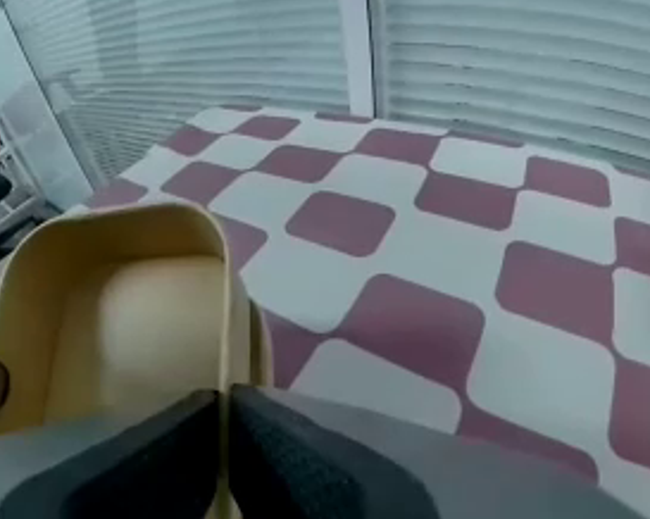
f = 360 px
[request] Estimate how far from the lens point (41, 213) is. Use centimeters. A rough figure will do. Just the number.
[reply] 164
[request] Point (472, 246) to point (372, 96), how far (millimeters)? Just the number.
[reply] 242
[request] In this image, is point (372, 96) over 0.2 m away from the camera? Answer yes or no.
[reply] Yes
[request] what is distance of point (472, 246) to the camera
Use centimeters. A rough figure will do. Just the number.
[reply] 28
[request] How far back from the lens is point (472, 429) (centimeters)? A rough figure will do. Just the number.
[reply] 19
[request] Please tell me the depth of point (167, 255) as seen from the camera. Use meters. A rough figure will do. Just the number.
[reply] 0.15
